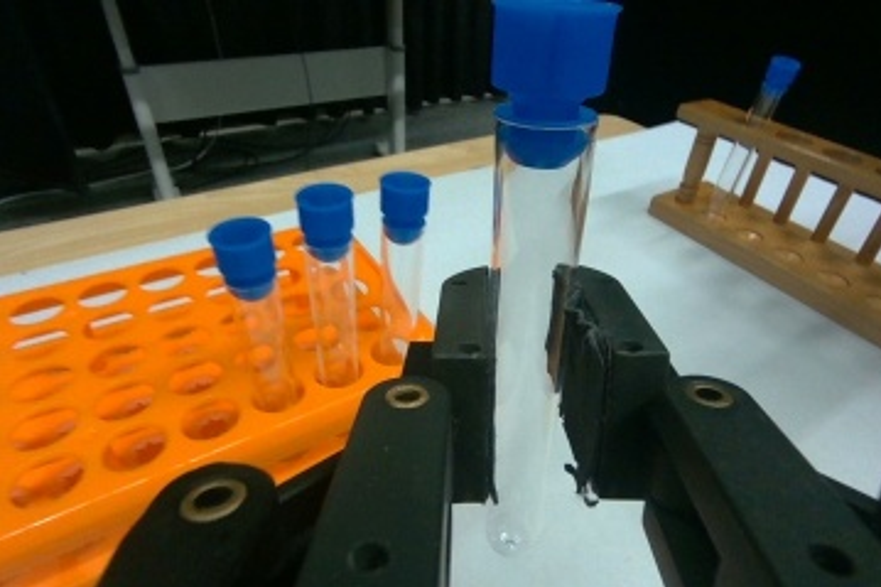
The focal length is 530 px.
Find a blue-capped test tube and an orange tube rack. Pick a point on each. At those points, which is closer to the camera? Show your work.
Blue-capped test tube: pixel (322, 202), depth ≈ 14.9 cm
Orange tube rack: pixel (101, 362), depth ≈ 19.4 cm
Compare the depths: 14.9 < 19.4
Answer: blue-capped test tube
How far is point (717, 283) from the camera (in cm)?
34.5
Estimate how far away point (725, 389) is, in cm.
7.2
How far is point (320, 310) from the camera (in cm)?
17.0
